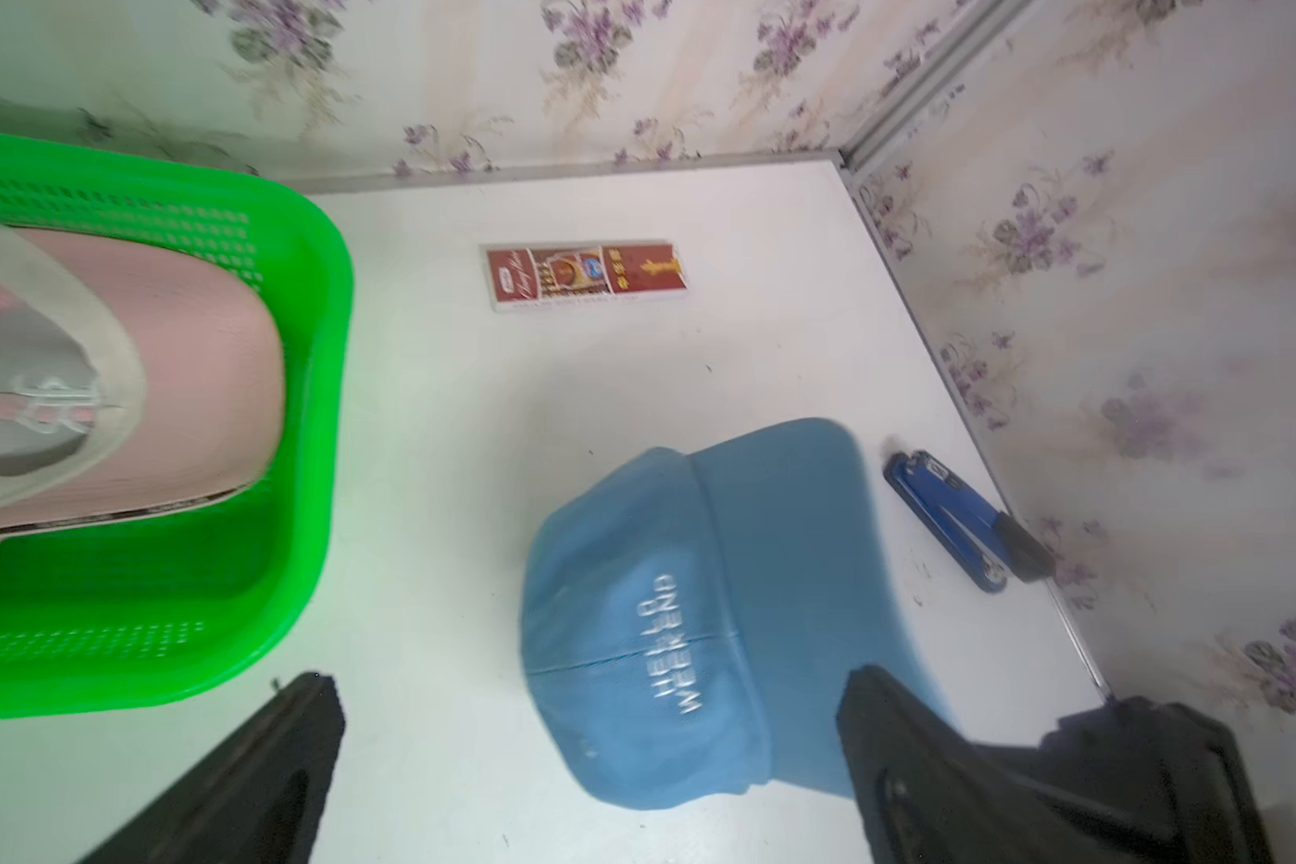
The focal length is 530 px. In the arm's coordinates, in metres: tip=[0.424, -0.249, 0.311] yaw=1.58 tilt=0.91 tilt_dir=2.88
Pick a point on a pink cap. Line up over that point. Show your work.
Pink cap: pixel (95, 387)
Where the gripper would land: (453, 648)
Offset right in the picture ≈ -0.232 m
Offset up in the picture ≈ 0.141 m
Picture right, in the arm's axes = (cos(yaw), sin(yaw)) = (cos(1.58), sin(1.58)) = (-0.009, 1.000)
Picture up, in the arm's axes = (-sin(yaw), cos(yaw)) = (-1.000, -0.009)
Move = offset right · picture right + offset up · picture up = -0.232 · (-0.009, 1.000) + 0.141 · (-1.000, -0.009) = (-0.139, -0.233) m
Target = tip + move = (0.424, -0.249) + (-0.139, -0.233) = (0.285, -0.482) m
Distance to move = √((-0.139)² + (-0.233)²) = 0.271 m
Already lined up (within 0.02 m)? 0.271 ≥ 0.02, so no
